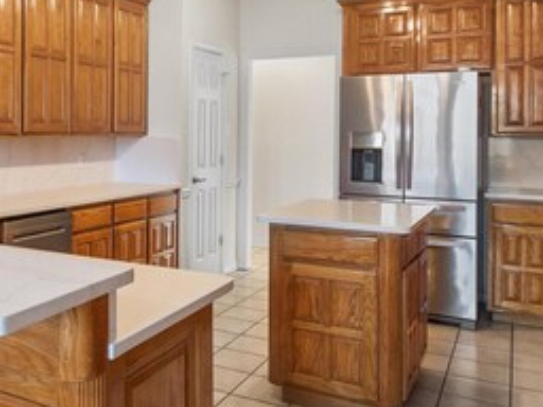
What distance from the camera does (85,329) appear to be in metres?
1.20

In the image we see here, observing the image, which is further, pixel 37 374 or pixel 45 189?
pixel 45 189

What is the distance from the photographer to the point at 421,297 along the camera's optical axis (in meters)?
3.58

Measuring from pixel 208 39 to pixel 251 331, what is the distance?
2562 mm

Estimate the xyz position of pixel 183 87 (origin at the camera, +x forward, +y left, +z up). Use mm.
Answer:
(5080, 723, 948)

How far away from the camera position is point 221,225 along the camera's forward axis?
19.6 feet

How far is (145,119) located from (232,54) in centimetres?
126

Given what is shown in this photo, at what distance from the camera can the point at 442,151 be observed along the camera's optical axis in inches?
190

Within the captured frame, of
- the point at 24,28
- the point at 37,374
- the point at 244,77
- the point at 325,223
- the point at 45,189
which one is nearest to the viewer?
the point at 37,374

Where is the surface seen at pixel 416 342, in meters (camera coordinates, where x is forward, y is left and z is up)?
(3.50, -0.67, -0.66)

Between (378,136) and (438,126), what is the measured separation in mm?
406

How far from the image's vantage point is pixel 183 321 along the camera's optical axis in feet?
5.50

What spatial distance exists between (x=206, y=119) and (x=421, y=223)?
107 inches

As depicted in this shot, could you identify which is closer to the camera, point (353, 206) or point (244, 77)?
point (353, 206)

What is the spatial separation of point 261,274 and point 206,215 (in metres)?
0.88

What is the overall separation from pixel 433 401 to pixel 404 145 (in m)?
1.95

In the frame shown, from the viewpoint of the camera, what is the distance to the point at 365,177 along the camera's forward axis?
504cm

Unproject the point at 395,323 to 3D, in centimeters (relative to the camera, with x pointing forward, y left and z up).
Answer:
(310, -51, -51)

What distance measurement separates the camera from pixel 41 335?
1.25 m

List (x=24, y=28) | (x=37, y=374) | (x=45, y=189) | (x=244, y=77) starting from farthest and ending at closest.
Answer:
(x=244, y=77) > (x=45, y=189) > (x=24, y=28) > (x=37, y=374)

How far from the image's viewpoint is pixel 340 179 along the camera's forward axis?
16.8 ft

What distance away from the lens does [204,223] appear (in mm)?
5623

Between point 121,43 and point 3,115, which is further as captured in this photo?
point 121,43
